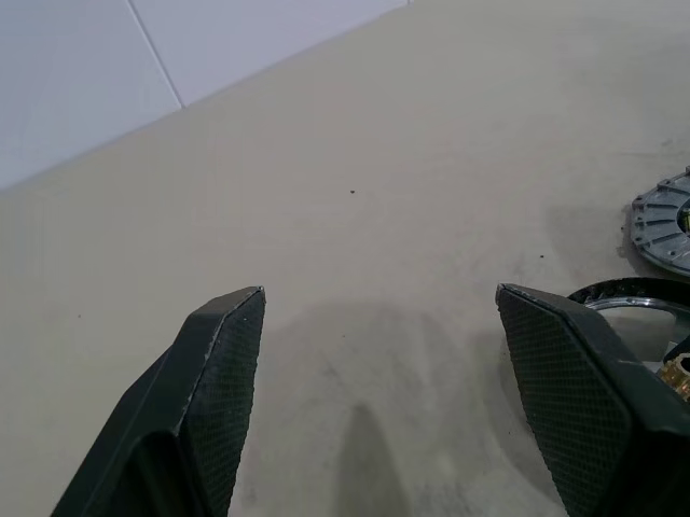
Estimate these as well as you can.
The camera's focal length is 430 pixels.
Prompt: camera distance: the spot at pixel (228, 419) less than the spot at pixel (308, 383)?
Response: Yes.

Prompt: I'd like the distance from the camera to the spot at pixel (602, 171). In mm, please.
Response: The range from the camera to the spot at pixel (602, 171) is 247 millimetres.

Prompt: which one closer to camera, the spot at pixel (456, 236) or the spot at pixel (687, 321)?
Response: Of the spot at pixel (456, 236) and the spot at pixel (687, 321), the one in front from the camera's view is the spot at pixel (687, 321).

Prompt: Work out how far the spot at pixel (457, 267) is from the camera's viewpoint. In mm, please.
Response: From the viewpoint of this photo, the spot at pixel (457, 267) is 223 millimetres away.

Prompt: Report the depth value at the spot at pixel (568, 443). In mm, please.
Response: From the lens, the spot at pixel (568, 443) is about 72 millimetres away.

Prompt: Please compute the straight-line distance between the spot at pixel (687, 321) and the spot at pixel (602, 171). In mm, please.
Response: In the real scene, the spot at pixel (687, 321) and the spot at pixel (602, 171) are separated by 110 millimetres, point to point.

